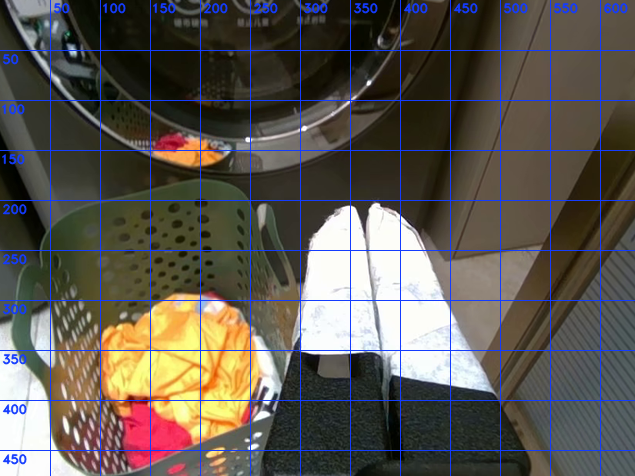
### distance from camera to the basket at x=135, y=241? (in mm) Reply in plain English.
The distance between the camera and the basket at x=135, y=241 comes out to 706 mm.

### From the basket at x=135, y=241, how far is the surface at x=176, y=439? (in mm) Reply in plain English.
A string stretched from the basket at x=135, y=241 to the surface at x=176, y=439 would measure 277 mm.

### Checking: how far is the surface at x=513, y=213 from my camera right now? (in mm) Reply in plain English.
In this image, the depth of the surface at x=513, y=213 is roughly 926 mm.

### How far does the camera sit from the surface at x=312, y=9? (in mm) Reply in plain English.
In camera coordinates, the surface at x=312, y=9 has a depth of 591 mm.

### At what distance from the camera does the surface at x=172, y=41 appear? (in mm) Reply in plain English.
The surface at x=172, y=41 appears at a camera distance of 573 mm.

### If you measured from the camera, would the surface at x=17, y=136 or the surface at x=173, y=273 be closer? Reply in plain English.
Of the two, the surface at x=17, y=136 and the surface at x=173, y=273, the one nearest the camera is the surface at x=17, y=136.

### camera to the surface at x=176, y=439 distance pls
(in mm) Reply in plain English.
From where the picture was taken, the surface at x=176, y=439 is about 636 mm away.

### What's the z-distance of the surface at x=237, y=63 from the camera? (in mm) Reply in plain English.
In this image, the depth of the surface at x=237, y=63 is roughly 611 mm.

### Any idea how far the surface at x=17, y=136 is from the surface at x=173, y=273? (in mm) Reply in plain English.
The surface at x=17, y=136 and the surface at x=173, y=273 sit about 280 mm from each other.

